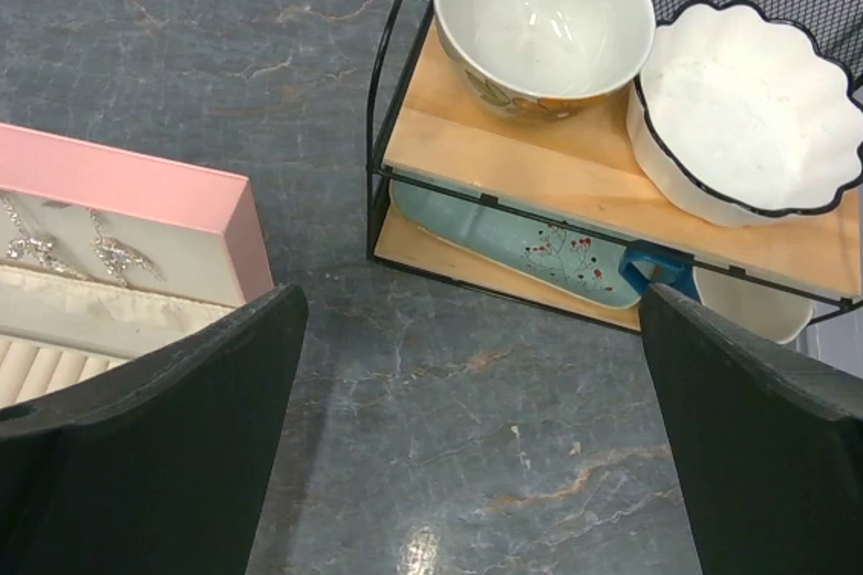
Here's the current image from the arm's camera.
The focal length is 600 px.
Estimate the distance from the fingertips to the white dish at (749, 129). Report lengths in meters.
Distance is 0.282 meters.
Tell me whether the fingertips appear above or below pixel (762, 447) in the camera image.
In the camera image, the fingertips are above pixel (762, 447).
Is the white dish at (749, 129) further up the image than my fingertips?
Yes.
